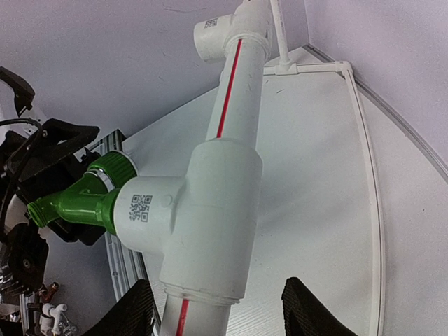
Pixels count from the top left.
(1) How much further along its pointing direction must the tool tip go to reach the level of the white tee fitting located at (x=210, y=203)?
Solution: 1.2 centimetres
